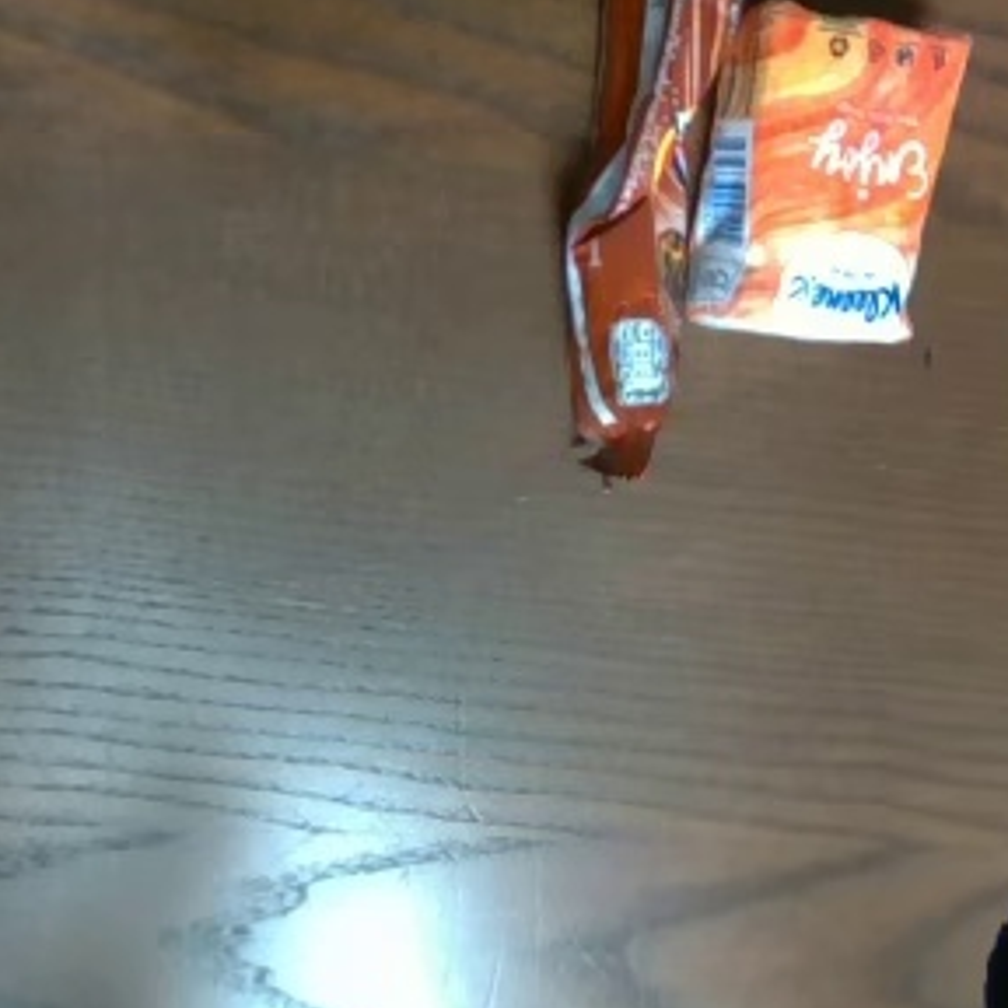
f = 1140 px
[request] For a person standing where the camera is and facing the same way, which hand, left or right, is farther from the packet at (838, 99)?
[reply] Left.
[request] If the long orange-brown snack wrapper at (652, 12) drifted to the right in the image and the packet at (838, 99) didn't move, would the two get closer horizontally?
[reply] Yes.
